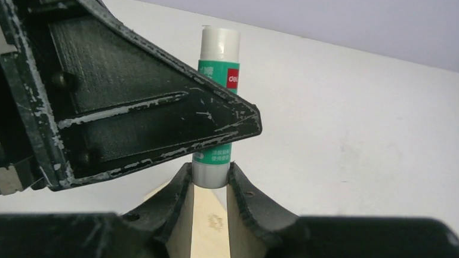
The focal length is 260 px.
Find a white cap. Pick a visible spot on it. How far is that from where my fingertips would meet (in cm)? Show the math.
Where the fingertips would meet: pixel (210, 168), depth ~ 14.9 cm
White cap: pixel (220, 38), depth ~ 11.1 cm
Forward = object depth - fingertip depth = 11.1 - 14.9 = -3.8 cm
Right of the fingertips ~ 0.5 cm
Down from the fingertips ~ -6.1 cm
Distance = sqrt(forward**2 + right**2 + down**2) = sqrt((-3.8)**2 + 0.5**2 + (-6.1)**2) = 7.2 cm
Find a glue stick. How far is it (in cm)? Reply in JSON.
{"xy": [218, 63], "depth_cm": 11.2}
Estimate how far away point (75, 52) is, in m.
0.095
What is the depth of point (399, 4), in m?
0.541
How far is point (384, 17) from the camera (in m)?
0.573
